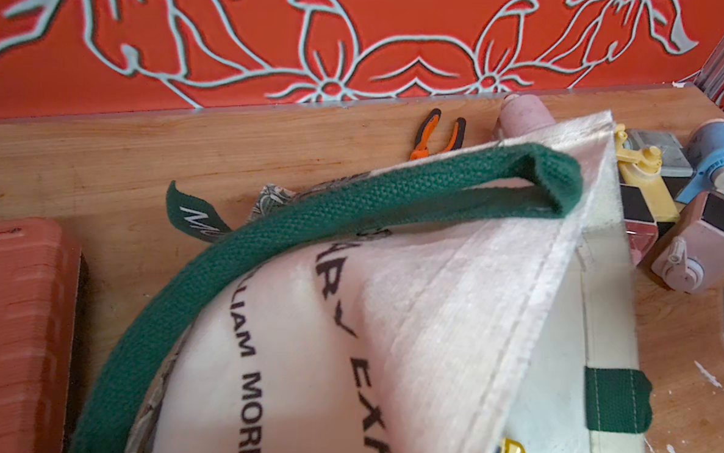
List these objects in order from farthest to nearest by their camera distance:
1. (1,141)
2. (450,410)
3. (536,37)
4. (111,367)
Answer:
(536,37)
(1,141)
(111,367)
(450,410)

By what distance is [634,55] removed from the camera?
0.625 metres

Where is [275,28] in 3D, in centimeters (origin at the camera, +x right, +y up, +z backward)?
(-8.9, 20.1, -49.0)

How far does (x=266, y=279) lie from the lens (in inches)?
5.54

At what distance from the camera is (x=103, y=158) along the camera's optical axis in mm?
451

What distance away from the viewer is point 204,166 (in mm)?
454

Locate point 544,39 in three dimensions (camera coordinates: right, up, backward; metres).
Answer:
(0.261, 0.245, -0.572)

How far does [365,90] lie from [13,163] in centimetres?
37.0

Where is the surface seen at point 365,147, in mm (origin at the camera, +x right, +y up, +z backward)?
(8, 84, -489)

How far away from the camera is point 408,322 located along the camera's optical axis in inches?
3.95

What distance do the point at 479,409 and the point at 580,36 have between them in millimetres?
651

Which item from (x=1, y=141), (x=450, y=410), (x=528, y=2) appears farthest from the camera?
(x=528, y=2)

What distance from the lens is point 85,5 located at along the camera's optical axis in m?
0.443

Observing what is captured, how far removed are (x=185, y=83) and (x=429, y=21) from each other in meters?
0.293

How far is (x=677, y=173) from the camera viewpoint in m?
0.420

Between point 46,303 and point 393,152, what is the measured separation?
0.334 m

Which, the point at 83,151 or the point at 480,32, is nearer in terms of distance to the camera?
the point at 83,151

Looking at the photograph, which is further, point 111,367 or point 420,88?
point 420,88

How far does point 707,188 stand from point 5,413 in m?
0.631

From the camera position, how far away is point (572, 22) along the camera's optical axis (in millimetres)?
561

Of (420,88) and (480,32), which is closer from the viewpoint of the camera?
(480,32)

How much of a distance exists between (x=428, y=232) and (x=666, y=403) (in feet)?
1.078

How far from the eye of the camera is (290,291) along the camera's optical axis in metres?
0.135
